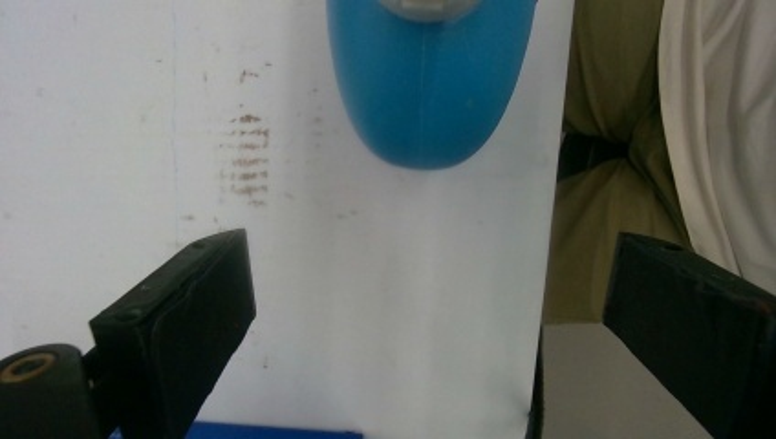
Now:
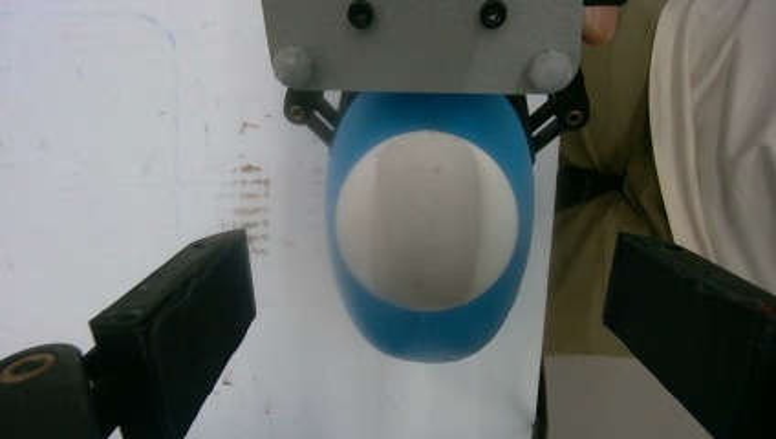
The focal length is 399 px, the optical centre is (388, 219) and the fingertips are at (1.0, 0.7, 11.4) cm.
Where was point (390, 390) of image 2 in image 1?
[391, 345]
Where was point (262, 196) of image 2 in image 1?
[261, 147]
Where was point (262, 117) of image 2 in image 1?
[262, 66]
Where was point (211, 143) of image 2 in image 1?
[209, 92]
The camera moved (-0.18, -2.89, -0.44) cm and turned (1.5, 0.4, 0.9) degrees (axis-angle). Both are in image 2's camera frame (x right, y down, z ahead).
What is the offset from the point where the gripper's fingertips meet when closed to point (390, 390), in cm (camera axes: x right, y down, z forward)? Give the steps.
In image 1: (391, 345)
Lens distortion: small
Corrected for the turn = (391, 345) rotated by (-1.5, -0.4, -0.9) degrees = (390, 357)
Disparity in y = 357 - 390 = -33 px
Pixels from centre = 357 - 219 = 138 px
Depth = (focal length * move down - pixels from centre * move ahead) / disparity = (399 * (-2.89) - 138 * (-0.44)) / (-33) = (-1153.11 - (-60.72)) / (-33) = -1092.39 / (-33) = 33.1 cm
Right of the camera = (x - centre x) * depth / focal length = (390 - 388) * 33.1 / 399 = 0.2 cm
Down from the camera = (y - centre y) * depth / focal length = (390 - 219) * 33.1 / 399 = 14.2 cm
Offset = (right, down, depth) - fingertips = (0.2, 14.2, 33.1) - (1.0, 0.7, 11.4) = (-0.8, 13.5, 21.7) cm
Between the fingers? no
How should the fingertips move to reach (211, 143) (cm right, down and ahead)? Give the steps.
In image 1: (209, 92)
Lens distortion: small
Corrected for the turn = (209, 92) rotated by (-1.5, -0.4, -0.9) degrees = (205, 106)
Disparity in y = 106 - 143 = -37 px
Pixels from centre = 106 - 219 = -113 px
Depth = (focal length * move down - pixels from centre * move ahead) / disparity = (399 * (-2.89) - (-113) * (-0.44)) / (-37) = (-1153.11 - 49.72) / (-37) = -1202.83 / (-37) = 32.5 cm
Right of the camera ~ -14.5 cm
Down from the camera ~ -6.3 cm
Offset = (right, down, depth) - fingertips = (-14.5, -6.3, 32.5) - (1.0, 0.7, 11.4) = (-15.5, -7.0, 21.1) cm
Between the fingers? no
